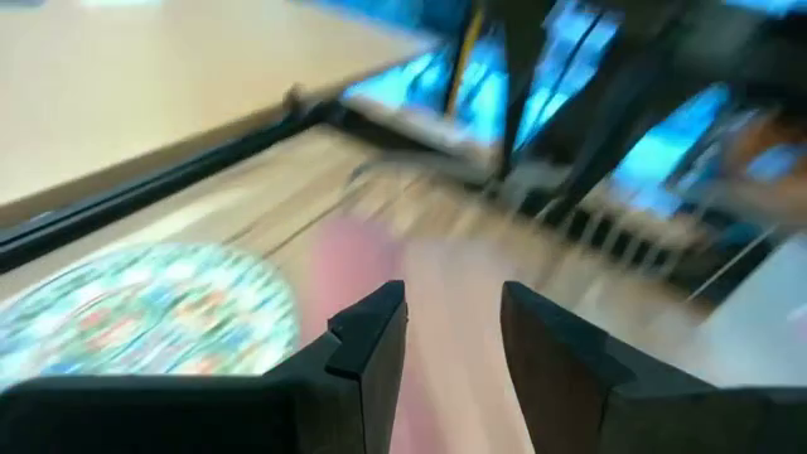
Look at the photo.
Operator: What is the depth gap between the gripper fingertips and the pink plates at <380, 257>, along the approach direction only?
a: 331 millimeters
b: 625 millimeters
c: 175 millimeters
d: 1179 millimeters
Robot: a: 331 millimeters
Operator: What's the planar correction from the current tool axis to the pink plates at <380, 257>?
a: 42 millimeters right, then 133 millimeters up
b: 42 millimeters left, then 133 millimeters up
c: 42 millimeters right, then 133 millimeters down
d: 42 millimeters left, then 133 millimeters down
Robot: d: 42 millimeters left, then 133 millimeters down
